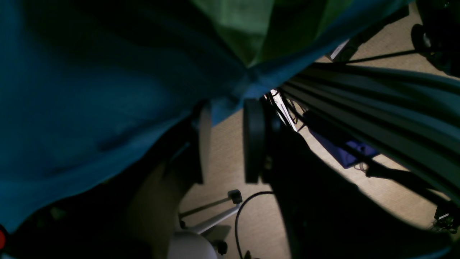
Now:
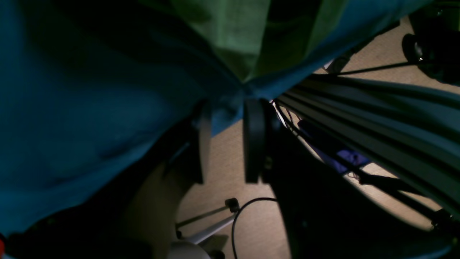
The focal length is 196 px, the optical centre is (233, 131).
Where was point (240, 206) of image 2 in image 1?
[242, 199]
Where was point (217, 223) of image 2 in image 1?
[220, 213]
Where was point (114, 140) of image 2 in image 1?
[114, 129]
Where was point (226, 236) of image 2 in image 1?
[229, 227]
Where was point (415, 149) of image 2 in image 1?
[428, 139]
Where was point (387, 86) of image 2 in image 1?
[398, 74]
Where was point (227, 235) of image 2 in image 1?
[229, 226]
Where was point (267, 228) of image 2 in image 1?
[270, 220]
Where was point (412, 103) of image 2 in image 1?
[425, 91]
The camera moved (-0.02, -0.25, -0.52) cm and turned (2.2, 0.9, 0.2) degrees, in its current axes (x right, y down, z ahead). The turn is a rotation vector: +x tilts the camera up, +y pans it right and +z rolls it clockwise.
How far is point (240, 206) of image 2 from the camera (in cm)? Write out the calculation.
Same point in image 1: (242, 199)
Lens distortion: small
With the camera's turn undone = (242, 199) rotated by (-2.2, -0.9, -0.2) degrees = (239, 207)
Shift in x = 239 − 240 = -1 px, too small to triangulate
Estimated depth ≈ 107.2 cm
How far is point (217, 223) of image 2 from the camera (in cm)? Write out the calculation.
Same point in image 1: (220, 213)
Lens distortion: small
With the camera's turn undone = (220, 213) rotated by (-2.2, -0.9, -0.2) degrees = (217, 222)
Shift in y = 222 − 223 = -1 px, too small to triangulate
Estimated depth ≈ 107.1 cm
